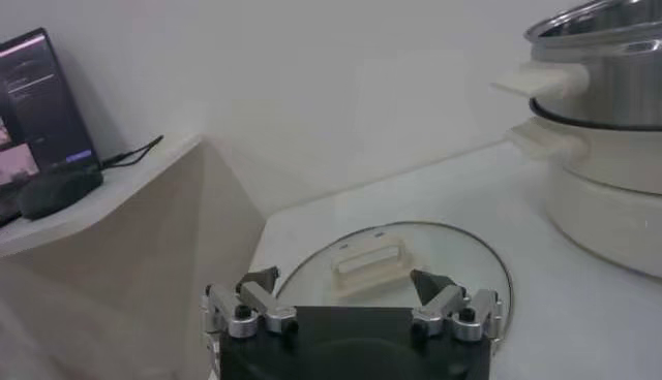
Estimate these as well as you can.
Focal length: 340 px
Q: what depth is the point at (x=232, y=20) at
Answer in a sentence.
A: The range from the camera to the point at (x=232, y=20) is 0.564 m.
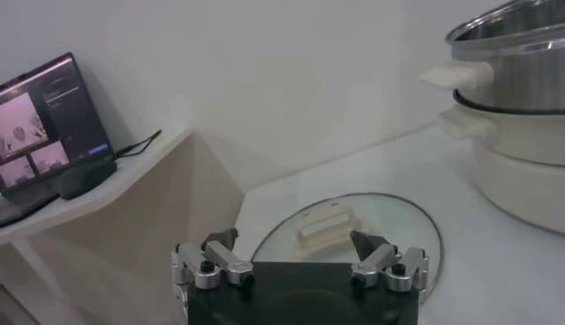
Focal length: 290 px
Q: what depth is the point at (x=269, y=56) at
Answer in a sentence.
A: The range from the camera to the point at (x=269, y=56) is 0.615 m.
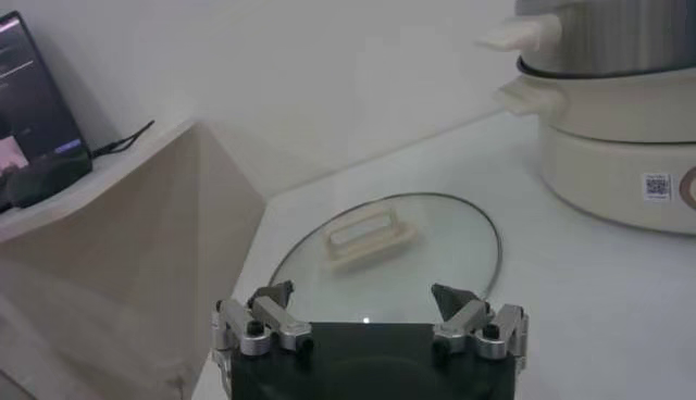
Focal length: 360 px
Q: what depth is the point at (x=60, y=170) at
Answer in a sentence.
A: The range from the camera to the point at (x=60, y=170) is 0.439 m.
